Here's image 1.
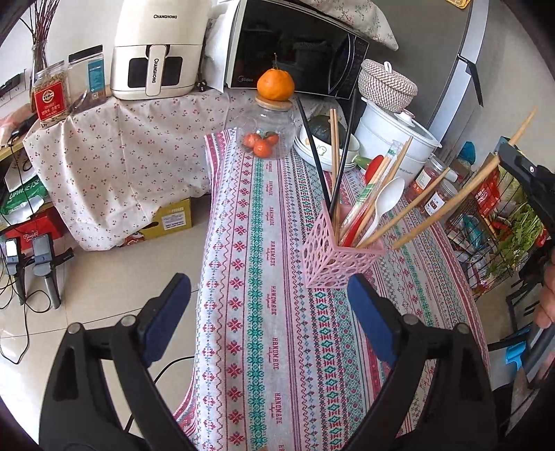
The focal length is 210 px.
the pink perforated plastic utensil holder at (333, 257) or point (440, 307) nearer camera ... pink perforated plastic utensil holder at (333, 257)
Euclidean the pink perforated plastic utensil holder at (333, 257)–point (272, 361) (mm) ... 139
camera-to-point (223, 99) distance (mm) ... 478
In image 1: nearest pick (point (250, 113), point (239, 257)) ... point (239, 257)
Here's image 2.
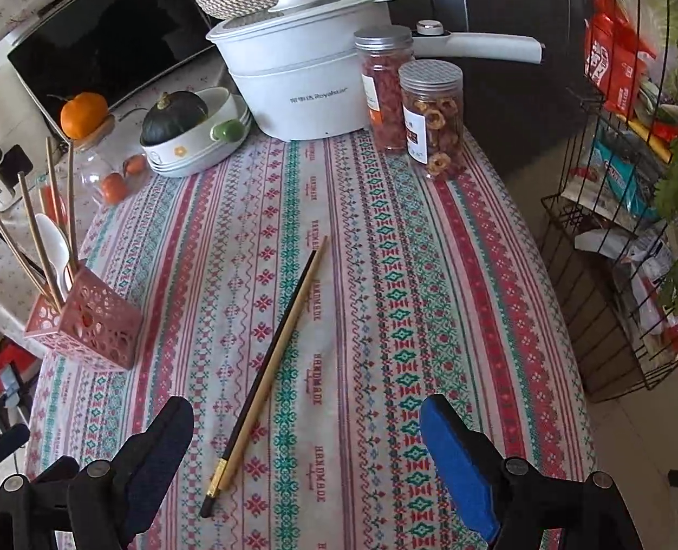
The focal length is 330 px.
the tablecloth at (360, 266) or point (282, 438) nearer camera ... point (282, 438)
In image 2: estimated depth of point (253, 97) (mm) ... 364
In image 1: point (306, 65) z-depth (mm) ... 469
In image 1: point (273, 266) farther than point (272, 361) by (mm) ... 88
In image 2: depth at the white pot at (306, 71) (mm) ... 309
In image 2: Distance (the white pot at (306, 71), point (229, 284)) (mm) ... 240
